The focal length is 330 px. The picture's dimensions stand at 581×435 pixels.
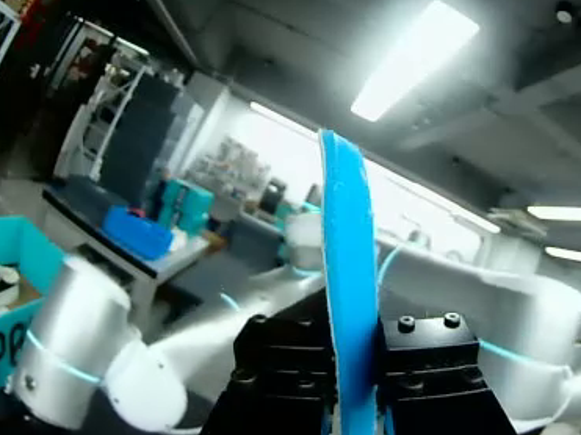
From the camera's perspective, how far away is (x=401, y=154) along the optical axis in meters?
4.592

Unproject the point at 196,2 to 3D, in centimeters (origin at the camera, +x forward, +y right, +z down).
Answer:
(355.3, -137.5, -270.3)

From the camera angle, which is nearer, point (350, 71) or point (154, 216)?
point (154, 216)

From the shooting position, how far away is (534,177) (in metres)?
3.474

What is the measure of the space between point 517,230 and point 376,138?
2.975 meters

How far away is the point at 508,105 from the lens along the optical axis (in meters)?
2.234

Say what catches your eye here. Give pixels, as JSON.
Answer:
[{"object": "insole", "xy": [348, 304]}]

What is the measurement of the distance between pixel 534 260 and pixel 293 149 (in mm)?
4661

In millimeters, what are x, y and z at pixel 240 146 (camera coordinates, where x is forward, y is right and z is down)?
(5016, -793, -1074)

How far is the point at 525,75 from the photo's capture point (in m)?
1.911

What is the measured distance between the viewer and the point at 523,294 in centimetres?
28.2

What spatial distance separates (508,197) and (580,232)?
4.701 ft

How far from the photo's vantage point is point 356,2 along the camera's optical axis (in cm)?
238.6

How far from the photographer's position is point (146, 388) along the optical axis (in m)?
0.295

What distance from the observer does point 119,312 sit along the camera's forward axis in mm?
319

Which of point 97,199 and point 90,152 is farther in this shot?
point 90,152

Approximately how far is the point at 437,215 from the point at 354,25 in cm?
333.8

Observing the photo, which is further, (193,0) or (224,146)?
(224,146)
